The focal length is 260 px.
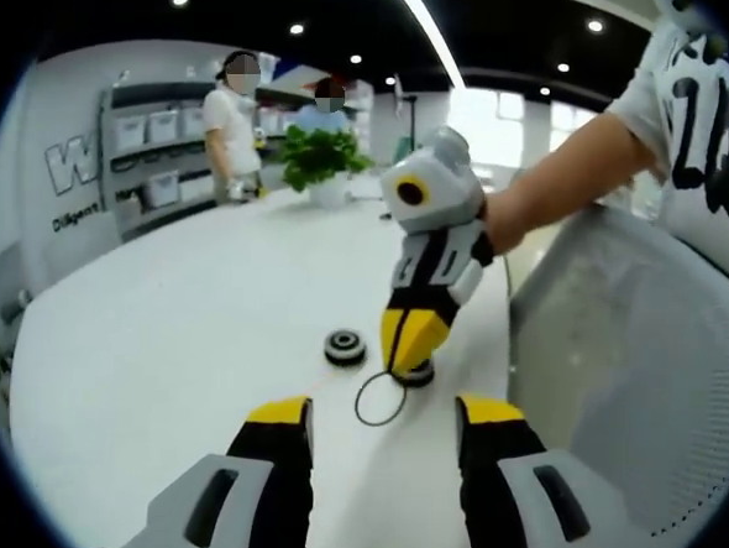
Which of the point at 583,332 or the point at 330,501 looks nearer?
the point at 330,501

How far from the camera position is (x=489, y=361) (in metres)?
0.25

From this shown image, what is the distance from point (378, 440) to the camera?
176 millimetres

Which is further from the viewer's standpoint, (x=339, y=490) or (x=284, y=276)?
(x=284, y=276)

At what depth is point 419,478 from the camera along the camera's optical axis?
143 mm

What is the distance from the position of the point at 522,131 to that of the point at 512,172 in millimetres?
906

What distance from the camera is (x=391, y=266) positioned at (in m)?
0.46

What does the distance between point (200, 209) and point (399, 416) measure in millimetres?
2996

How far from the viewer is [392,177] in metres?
0.20

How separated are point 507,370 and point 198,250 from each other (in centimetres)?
69.6

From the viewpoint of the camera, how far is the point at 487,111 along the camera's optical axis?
400.7 cm

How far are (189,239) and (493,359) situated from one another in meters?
0.83

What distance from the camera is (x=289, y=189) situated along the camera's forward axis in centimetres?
144.6

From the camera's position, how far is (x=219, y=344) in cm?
27.5

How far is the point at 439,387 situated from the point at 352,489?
12.4 centimetres

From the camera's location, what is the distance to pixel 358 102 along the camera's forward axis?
3.86 m

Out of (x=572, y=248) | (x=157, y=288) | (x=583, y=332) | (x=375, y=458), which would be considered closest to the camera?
(x=375, y=458)

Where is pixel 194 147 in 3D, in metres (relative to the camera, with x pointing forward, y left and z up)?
(2.128, 1.823, 1.331)

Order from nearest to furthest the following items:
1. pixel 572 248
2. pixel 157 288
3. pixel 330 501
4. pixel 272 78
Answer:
pixel 330 501 → pixel 572 248 → pixel 157 288 → pixel 272 78

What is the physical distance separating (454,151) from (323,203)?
782 mm

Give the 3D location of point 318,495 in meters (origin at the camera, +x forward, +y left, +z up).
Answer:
(0.132, 0.035, -0.152)

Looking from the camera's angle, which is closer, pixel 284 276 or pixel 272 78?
pixel 284 276

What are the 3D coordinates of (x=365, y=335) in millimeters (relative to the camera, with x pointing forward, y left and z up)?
(296, 0, -71)
